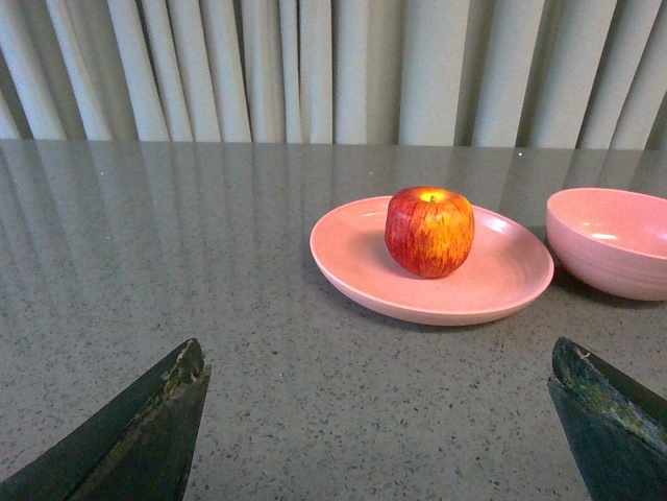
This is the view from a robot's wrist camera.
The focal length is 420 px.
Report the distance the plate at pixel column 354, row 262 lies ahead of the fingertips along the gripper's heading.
22.4 cm along the approach axis.
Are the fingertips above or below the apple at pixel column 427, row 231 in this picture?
In the picture, the fingertips are below the apple at pixel column 427, row 231.
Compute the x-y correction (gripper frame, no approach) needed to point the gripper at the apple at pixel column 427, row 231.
The in-plane displacement from the gripper axis to the apple at pixel column 427, row 231 amounts to 5.8 cm to the right and 6.2 cm down.
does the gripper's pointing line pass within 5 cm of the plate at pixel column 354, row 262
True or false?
False.
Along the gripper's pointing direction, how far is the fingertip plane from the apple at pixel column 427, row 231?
18.5 cm ahead.
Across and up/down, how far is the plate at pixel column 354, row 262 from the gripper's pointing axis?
The gripper should go 1.0 cm to the right and 11.1 cm down.
